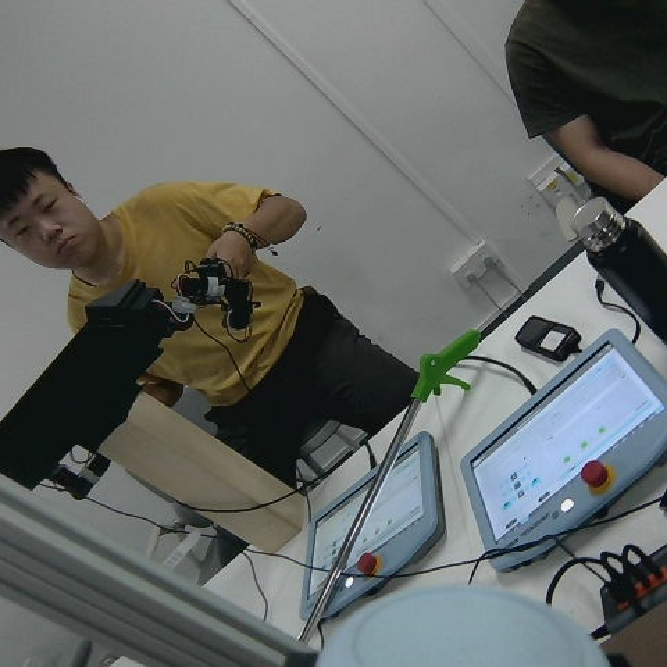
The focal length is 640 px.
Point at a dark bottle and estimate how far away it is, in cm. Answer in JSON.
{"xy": [626, 256], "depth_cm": 79.7}
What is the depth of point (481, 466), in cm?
89.8
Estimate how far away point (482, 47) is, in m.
2.073
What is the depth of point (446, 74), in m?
2.100
